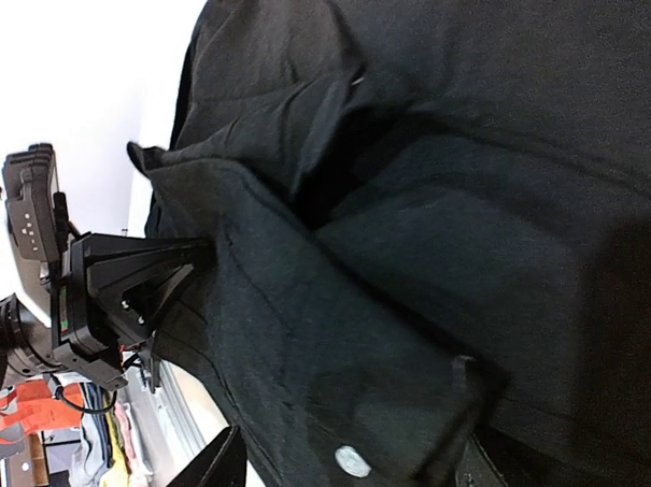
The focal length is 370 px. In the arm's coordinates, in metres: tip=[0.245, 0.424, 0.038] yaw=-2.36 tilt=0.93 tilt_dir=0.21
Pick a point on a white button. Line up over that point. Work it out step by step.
White button: pixel (348, 457)
Where the gripper would land: (379, 433)
Gap right in the image ≈ -0.015 m
Gap up in the image ≈ -0.015 m
Image right, in the arm's axes = (cos(yaw), sin(yaw)) = (cos(-2.36), sin(-2.36)) = (-0.710, -0.704)
Image up, in the arm's axes = (-sin(yaw), cos(yaw)) = (0.704, -0.710)
Move = gap right × image right + gap up × image up = -0.015 × (-0.710, -0.704) + (-0.015) × (0.704, -0.710) = (0.000, 0.021) m
Goal = tip + move = (0.245, 0.424) + (0.000, 0.021) = (0.245, 0.445) m
Length of the move = √(0.000² + 0.021²) = 0.021 m
Already lined up (within 0.02 m)? 0.021 ≥ 0.02, so no
